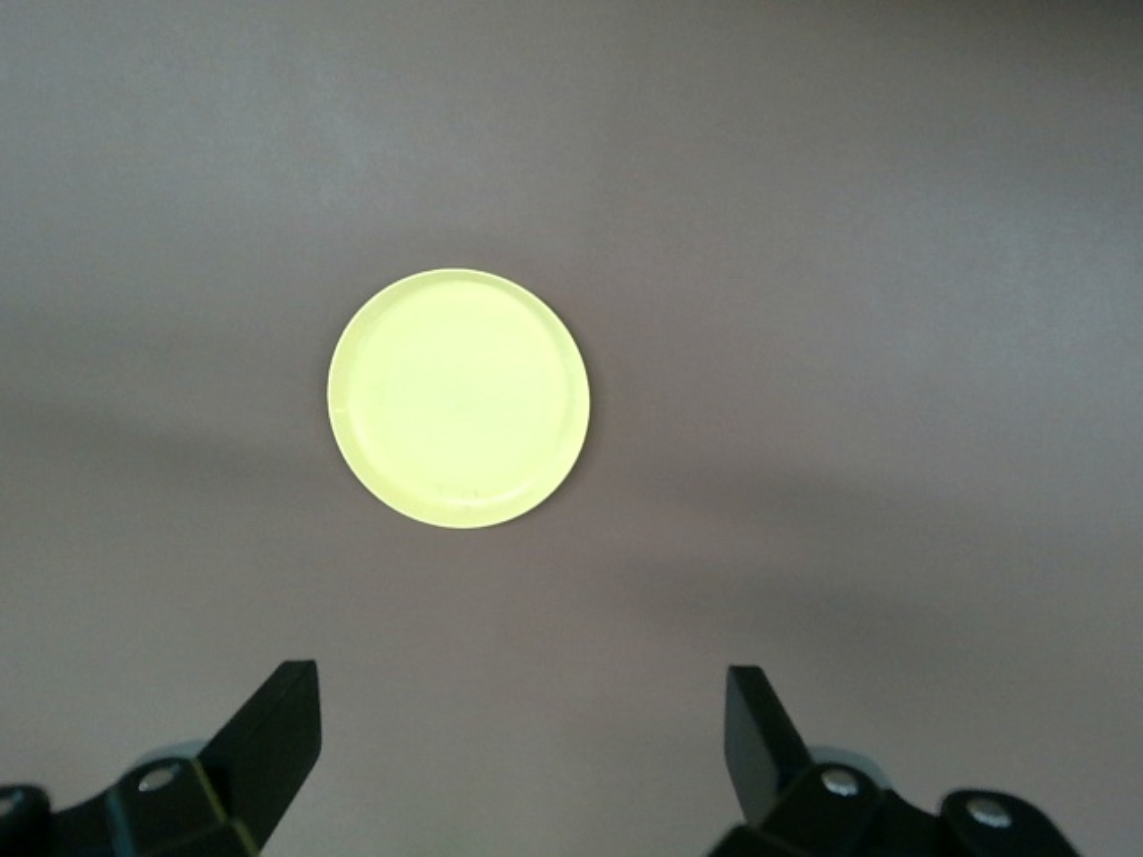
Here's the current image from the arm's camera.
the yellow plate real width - 18.6 cm
